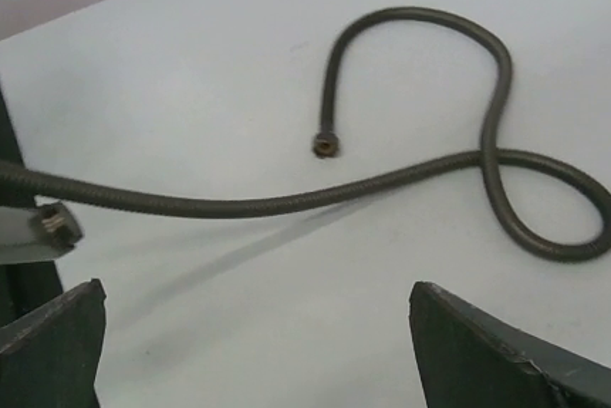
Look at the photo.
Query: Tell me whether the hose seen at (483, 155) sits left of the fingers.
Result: no
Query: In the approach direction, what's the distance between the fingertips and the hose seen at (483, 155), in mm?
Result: about 254 mm
